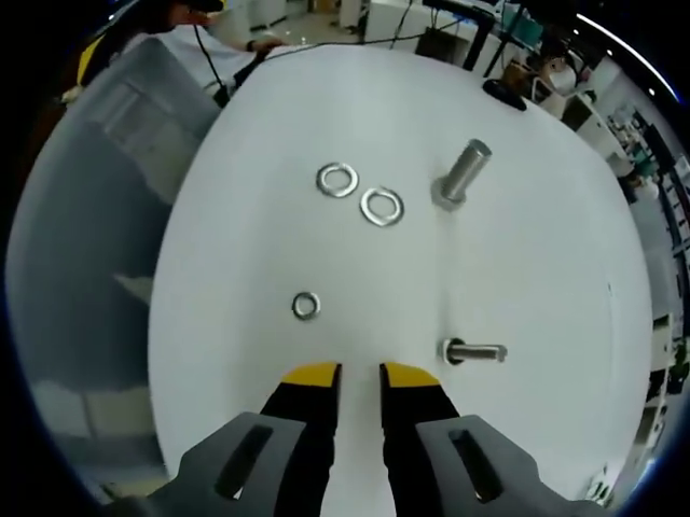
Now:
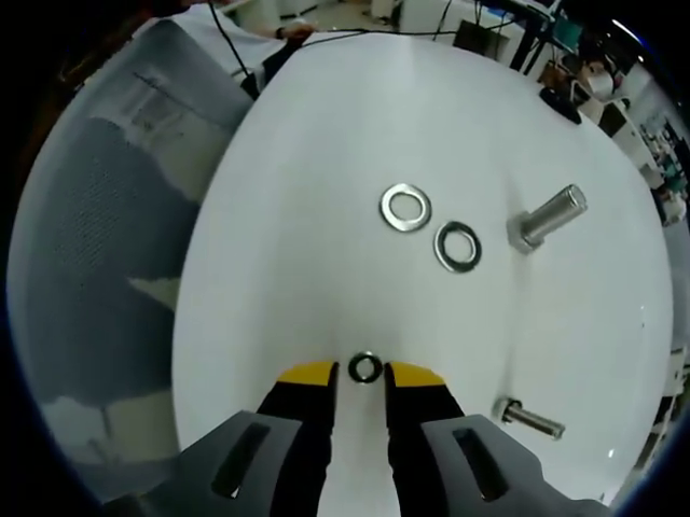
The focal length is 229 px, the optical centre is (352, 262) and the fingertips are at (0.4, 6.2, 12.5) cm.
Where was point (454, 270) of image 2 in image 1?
[381, 227]
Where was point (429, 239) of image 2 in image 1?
[356, 203]
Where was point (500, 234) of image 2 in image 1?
[424, 195]
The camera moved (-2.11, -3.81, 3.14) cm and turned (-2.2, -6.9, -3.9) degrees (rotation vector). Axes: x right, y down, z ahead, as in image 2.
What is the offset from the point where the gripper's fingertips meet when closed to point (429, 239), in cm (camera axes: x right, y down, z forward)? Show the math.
Same point in image 1: (356, 203)
Lens distortion: small
With the camera's turn undone = (356, 203) rotated by (2.2, 6.9, 3.9) degrees = (388, 194)
Disparity in y = 194 - 239 = -45 px
Pixels from centre = 194 - 262 = -68 px
Depth = (focal length × move down - pixels from centre × move ahead) / disparity = (229 × (-3.81) - (-68) × 3.14) / (-45) = (-872.49 - (-213.52)) / (-45) = -658.97 / (-45) = 14.6 cm
Right of the camera ≈ 5.1 cm
Down from the camera ≈ -1.6 cm
From the fingertips = (right, down, depth) - fingertips = (5.1, -1.6, 14.6) - (0.4, 6.2, 12.5) = (4.7, -7.8, 2.1) cm
Between the fingers? no
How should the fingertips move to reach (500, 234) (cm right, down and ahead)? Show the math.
Same point in image 1: (424, 195)
Lens distortion: large, but it mostly cancels out here
With the camera's turn undone = (424, 195) rotated by (2.2, 6.9, 3.9) degrees = (462, 188)
Disparity in y = 188 - 234 = -46 px
Pixels from centre = 188 - 262 = -74 px
Depth = (focal length × move down - pixels from centre × move ahead) / disparity = (229 × (-3.81) - (-74) × 3.14) / (-46) = (-872.49 - (-232.36)) / (-46) = -640.13 / (-46) = 13.9 cm
Right of the camera ≈ 10.6 cm
Down from the camera ≈ -2.1 cm
From the fingertips = (right, down, depth) - fingertips = (10.6, -2.1, 13.9) - (0.4, 6.2, 12.5) = (10.2, -8.3, 1.4) cm
Between the fingers? no
